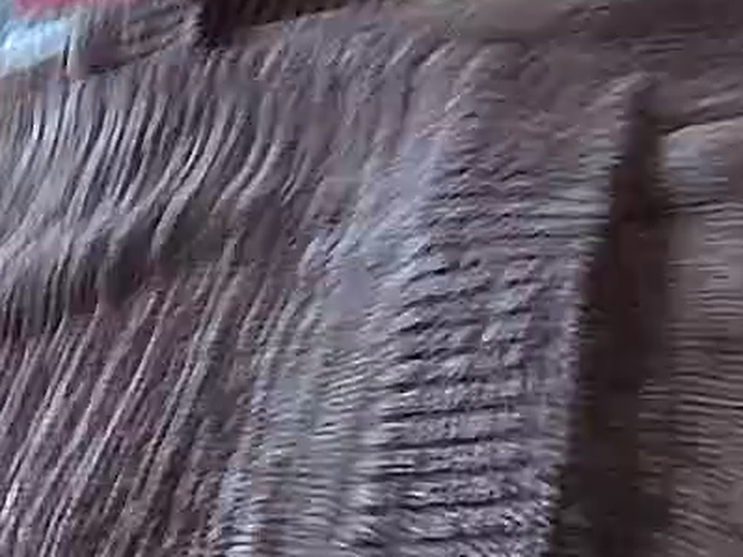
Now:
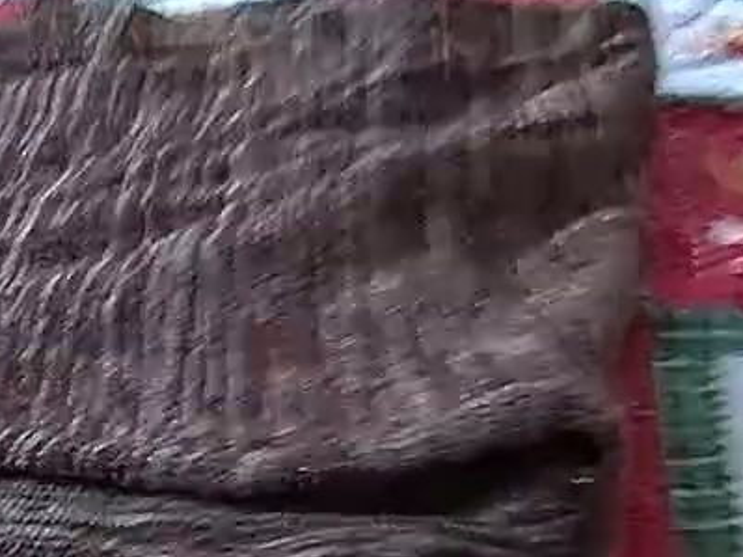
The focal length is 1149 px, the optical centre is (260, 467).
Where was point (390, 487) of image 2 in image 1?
out of view
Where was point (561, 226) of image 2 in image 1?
out of view
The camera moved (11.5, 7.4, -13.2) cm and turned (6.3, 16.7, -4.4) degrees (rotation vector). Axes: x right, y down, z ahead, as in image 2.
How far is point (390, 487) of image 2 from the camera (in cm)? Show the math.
Match in image 1: out of view, so can't triangulate
Depth ≈ 17.0 cm
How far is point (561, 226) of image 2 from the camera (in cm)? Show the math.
Match in image 1: out of view, so can't triangulate
Depth ≈ 21.7 cm
